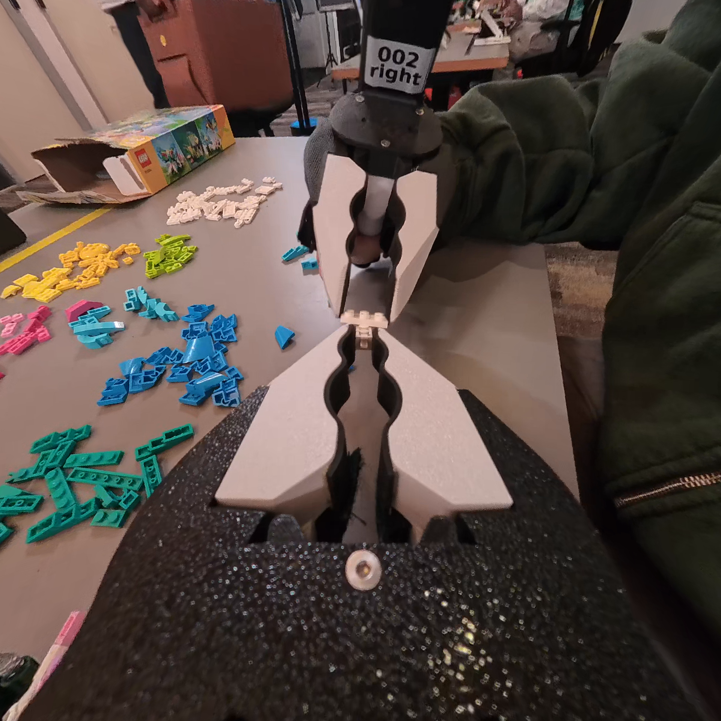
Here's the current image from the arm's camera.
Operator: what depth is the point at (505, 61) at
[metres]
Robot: 1.202 m
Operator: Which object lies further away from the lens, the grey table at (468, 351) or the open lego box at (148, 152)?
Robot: the open lego box
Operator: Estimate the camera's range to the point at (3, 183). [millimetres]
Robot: 2773 mm
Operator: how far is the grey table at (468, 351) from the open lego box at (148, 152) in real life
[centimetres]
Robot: 54.9 cm
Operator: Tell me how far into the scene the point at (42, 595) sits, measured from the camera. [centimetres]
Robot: 14.1 cm
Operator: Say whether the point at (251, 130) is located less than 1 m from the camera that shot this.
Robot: no
